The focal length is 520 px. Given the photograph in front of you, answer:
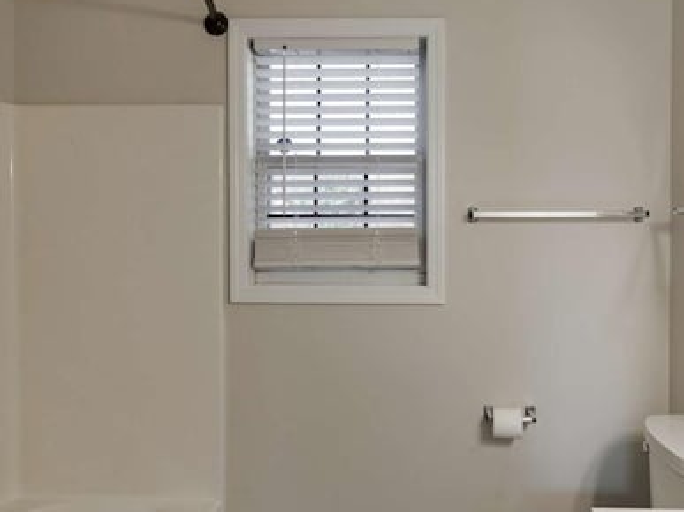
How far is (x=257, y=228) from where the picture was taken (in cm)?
200

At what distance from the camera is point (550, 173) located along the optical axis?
1.79 metres

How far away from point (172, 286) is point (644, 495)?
186cm

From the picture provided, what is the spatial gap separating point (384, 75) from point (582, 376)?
51.8 inches

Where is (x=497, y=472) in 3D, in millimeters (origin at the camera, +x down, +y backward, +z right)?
(777, -1842, 565)

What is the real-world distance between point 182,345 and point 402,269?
32.8 inches

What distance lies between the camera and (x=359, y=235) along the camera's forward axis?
1920mm

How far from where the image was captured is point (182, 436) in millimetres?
1992

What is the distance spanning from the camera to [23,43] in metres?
2.04

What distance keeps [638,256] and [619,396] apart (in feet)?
1.67

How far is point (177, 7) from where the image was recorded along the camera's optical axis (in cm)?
195

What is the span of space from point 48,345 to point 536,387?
1.77 m

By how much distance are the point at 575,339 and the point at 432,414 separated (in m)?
0.58

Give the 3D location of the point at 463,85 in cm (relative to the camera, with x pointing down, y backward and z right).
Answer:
(-61, -181, 44)

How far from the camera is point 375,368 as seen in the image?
1900mm

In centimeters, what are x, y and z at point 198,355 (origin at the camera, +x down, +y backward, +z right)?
(36, -197, -50)

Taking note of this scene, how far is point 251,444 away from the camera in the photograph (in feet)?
6.48

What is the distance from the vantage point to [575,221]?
5.82ft
